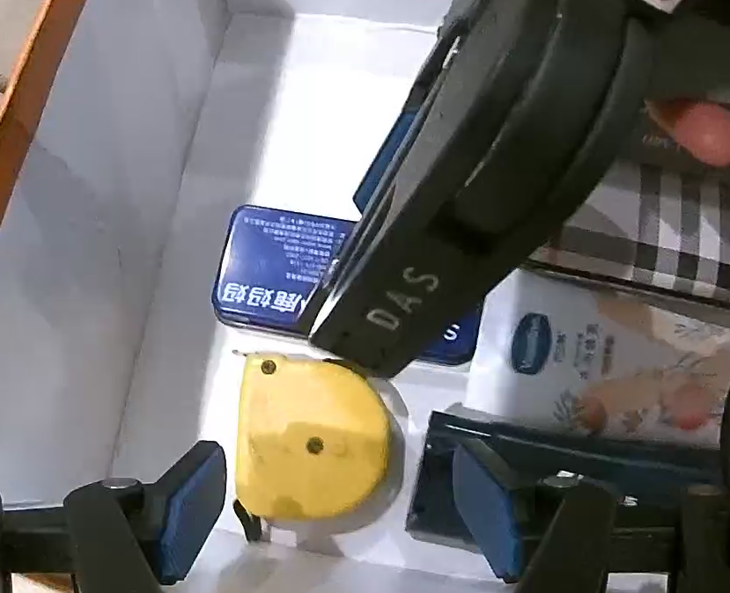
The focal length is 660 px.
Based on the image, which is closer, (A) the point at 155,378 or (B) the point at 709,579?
(B) the point at 709,579

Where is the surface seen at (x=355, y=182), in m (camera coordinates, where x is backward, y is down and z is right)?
(-0.247, -0.043, -0.004)

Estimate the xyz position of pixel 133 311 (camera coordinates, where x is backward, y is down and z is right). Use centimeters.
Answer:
(-24.1, 0.6, -8.8)

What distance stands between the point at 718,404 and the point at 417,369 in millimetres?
106

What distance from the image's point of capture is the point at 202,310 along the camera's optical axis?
0.249m

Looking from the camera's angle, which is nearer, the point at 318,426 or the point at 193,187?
the point at 318,426

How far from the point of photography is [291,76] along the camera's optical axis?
0.862 feet

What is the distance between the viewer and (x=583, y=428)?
0.209m

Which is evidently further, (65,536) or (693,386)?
(693,386)

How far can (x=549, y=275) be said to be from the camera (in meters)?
0.223

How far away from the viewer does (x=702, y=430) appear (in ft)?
0.658

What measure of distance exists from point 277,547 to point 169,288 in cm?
10.8

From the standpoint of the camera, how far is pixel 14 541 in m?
0.083

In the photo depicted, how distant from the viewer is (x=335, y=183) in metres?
0.249

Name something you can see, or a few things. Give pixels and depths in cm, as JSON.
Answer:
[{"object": "yellow tape measure", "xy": [309, 446], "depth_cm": 20.5}]

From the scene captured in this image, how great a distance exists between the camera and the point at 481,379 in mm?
220

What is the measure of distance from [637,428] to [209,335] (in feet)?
0.518

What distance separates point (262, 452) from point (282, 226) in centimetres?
7.4
